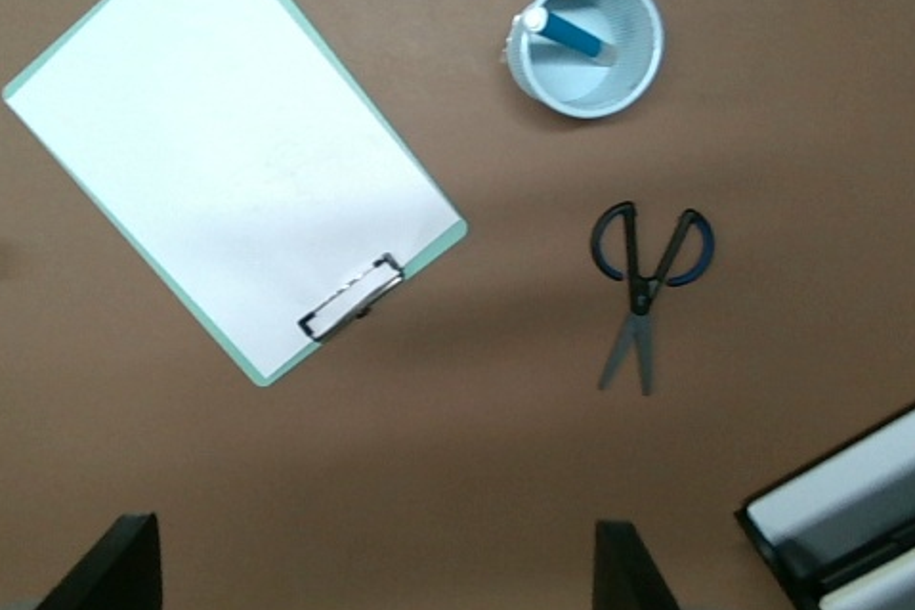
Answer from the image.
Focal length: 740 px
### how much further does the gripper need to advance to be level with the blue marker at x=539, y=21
30.3 cm

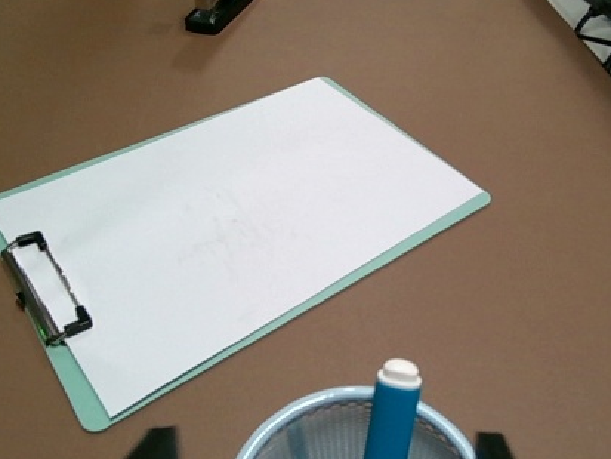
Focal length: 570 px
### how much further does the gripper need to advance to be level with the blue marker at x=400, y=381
2.8 cm

